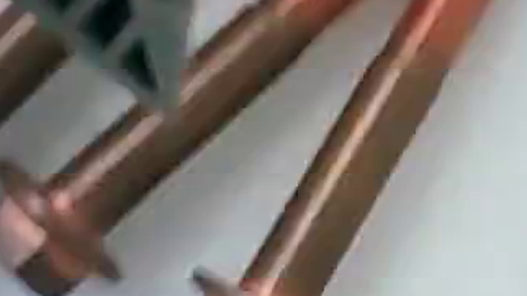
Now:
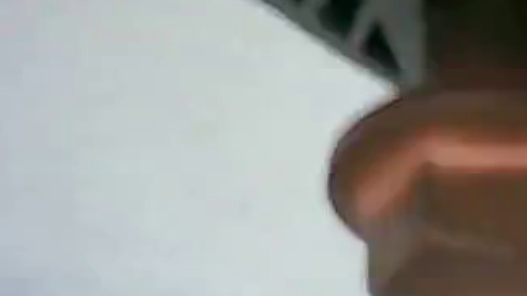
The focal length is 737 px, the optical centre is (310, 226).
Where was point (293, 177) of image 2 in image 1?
out of view
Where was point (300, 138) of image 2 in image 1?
out of view
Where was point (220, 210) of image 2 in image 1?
out of view
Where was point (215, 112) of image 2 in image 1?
out of view
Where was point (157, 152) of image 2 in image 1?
out of view
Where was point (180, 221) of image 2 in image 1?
out of view
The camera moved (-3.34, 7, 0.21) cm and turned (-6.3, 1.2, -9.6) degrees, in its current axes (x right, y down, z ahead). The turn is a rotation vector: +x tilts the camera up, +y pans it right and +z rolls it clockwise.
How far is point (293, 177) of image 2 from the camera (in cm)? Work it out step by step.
In image 1: out of view, so can't triangulate
Estimated depth ≈ 22.2 cm
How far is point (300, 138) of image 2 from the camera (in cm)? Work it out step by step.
In image 1: out of view, so can't triangulate
Estimated depth ≈ 22.1 cm
